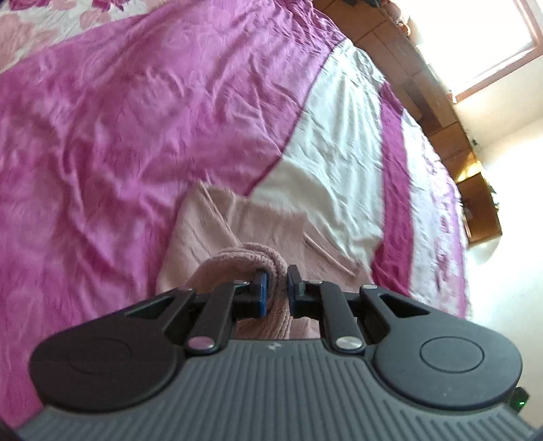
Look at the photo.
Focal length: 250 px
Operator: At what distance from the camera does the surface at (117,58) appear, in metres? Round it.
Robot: Seen from the camera, the surface at (117,58) lies at a depth of 0.26 metres.
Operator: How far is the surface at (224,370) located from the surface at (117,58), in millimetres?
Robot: The surface at (224,370) and the surface at (117,58) sit about 397 millimetres from each other.
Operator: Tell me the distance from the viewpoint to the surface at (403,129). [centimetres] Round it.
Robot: In camera coordinates, the surface at (403,129) has a depth of 100 centimetres.
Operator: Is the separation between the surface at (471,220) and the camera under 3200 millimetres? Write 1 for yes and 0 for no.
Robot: 1
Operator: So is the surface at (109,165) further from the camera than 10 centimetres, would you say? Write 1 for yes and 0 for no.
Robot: 1
